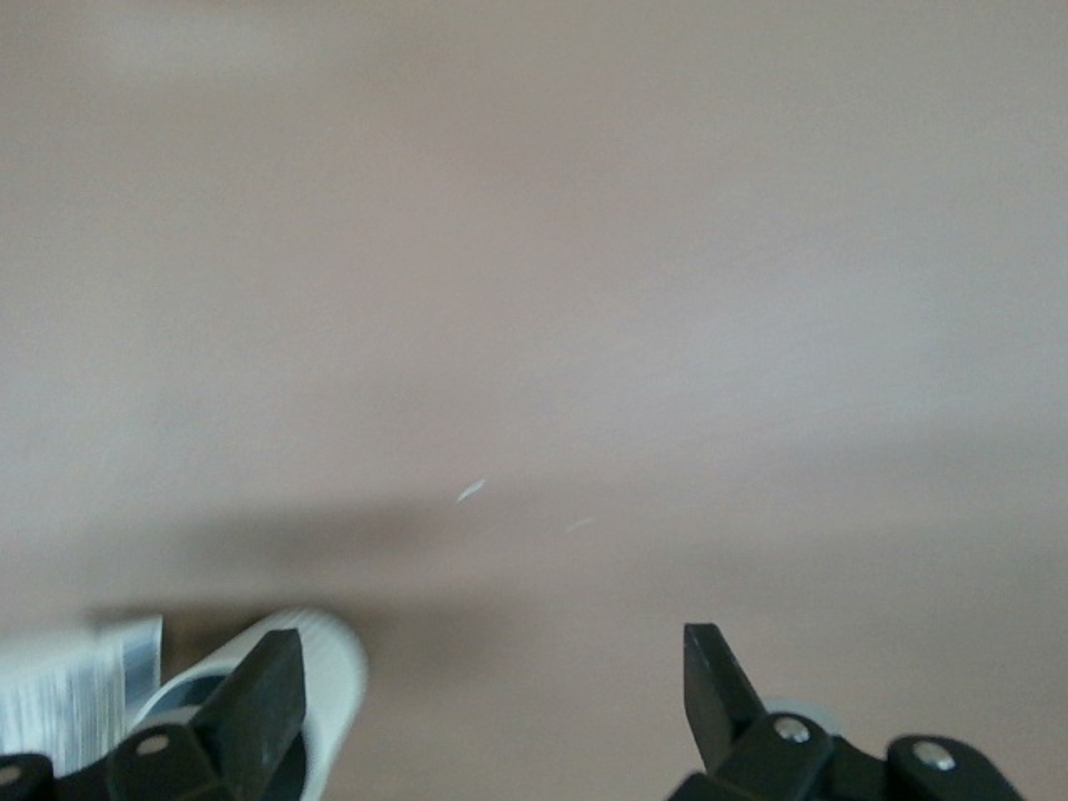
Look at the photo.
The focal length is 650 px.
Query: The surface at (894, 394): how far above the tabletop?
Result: about 0.0in
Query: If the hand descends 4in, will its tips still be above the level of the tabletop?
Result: yep
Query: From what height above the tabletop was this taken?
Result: about 14.6in
